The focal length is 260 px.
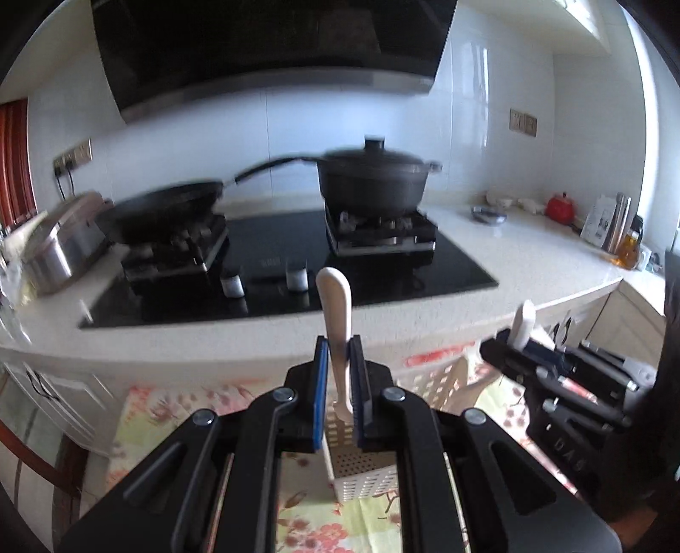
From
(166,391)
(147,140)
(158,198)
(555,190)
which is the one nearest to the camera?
(166,391)

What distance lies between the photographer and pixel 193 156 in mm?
656

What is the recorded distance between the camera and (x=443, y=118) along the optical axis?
0.714 metres

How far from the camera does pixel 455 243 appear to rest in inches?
21.36

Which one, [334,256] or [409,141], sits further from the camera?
[409,141]

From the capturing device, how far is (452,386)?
23.0 cm

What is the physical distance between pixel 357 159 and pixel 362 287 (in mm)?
222

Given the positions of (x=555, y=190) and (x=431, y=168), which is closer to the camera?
(x=431, y=168)

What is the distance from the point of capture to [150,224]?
364 mm

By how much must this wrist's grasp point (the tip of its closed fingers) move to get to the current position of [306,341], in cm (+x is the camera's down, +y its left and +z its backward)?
(4.2, 4.0, -19.0)

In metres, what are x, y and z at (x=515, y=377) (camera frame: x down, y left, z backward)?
(0.055, -0.100, -0.117)

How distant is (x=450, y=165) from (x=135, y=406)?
3.555 ft

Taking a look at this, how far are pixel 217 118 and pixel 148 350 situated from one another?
66.8 centimetres

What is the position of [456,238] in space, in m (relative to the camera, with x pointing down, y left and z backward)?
(-0.103, -0.285, -0.589)

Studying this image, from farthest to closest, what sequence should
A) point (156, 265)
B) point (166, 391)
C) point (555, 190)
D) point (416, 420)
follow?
1. point (555, 190)
2. point (156, 265)
3. point (166, 391)
4. point (416, 420)

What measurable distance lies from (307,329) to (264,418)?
27.7 cm

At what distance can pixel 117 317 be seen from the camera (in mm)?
342

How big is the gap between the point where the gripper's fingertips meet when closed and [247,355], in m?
0.210

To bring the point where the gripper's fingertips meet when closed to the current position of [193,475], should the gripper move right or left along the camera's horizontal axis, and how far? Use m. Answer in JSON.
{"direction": "left", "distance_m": 0.033}

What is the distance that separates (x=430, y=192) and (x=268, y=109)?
60.4 cm

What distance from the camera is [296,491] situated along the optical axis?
0.231 metres

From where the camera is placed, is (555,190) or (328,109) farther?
(555,190)

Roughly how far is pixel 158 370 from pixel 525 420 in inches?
21.21

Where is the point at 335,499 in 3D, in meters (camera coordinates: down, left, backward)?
(0.252, 0.005, -0.224)

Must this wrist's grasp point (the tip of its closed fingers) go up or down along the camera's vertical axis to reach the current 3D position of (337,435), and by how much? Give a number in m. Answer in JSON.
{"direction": "down", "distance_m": 0.137}

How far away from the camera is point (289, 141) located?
27.38 inches

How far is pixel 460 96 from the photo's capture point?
67.1 cm
